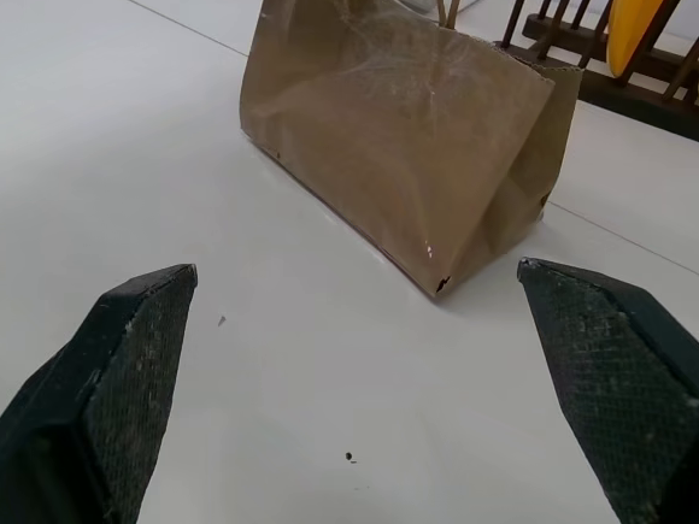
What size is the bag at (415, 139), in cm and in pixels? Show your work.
Physical span ≈ 21.5 cm
Edge pixels: (248, 61), (545, 201)
Apparent span = √((545 - 248)² + (201 - 61)²) = 328 px
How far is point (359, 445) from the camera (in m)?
0.203
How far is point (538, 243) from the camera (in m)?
0.303
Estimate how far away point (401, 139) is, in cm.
25.9
